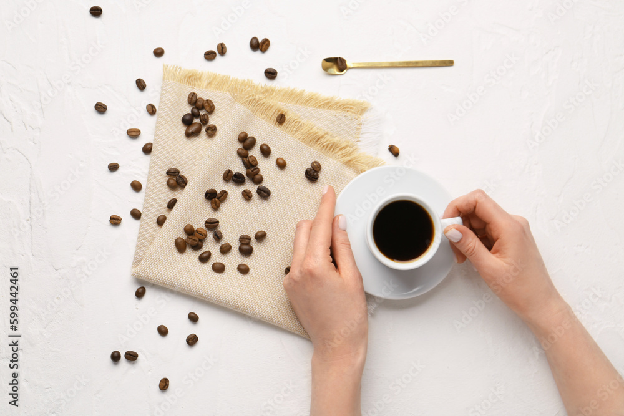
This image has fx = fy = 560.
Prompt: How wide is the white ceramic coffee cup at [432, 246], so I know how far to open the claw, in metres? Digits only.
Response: 0.073

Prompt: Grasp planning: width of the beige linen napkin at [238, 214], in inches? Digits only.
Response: 10.2

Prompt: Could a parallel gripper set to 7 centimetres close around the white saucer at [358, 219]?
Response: No

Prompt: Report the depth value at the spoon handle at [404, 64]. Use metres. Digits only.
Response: 0.647

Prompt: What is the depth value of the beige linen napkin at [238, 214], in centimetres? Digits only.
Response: 62.6

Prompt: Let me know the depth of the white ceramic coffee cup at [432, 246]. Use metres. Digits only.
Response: 0.546

